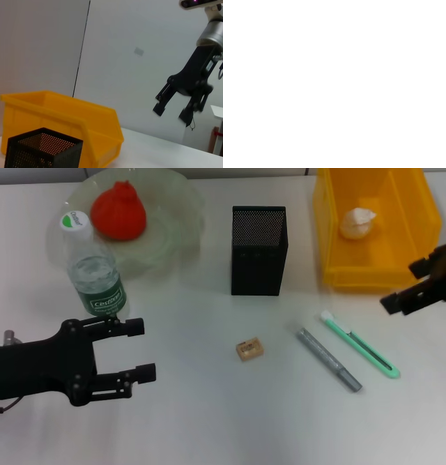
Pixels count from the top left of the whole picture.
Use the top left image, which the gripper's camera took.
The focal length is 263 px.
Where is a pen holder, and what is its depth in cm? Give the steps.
Pixel: (40, 161)
Endpoints: (5, 157), (78, 167)
Size in the image = sqrt((78 - 5)^2 + (167 - 157)^2) = 74 px
True size ≈ 9.9 cm
Depth = focal length * true size / size in the image = 263 * 9.9 / 74 = 35.2 cm
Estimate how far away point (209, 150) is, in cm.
263.8
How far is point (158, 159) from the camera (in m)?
0.683
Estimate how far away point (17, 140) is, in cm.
35.9
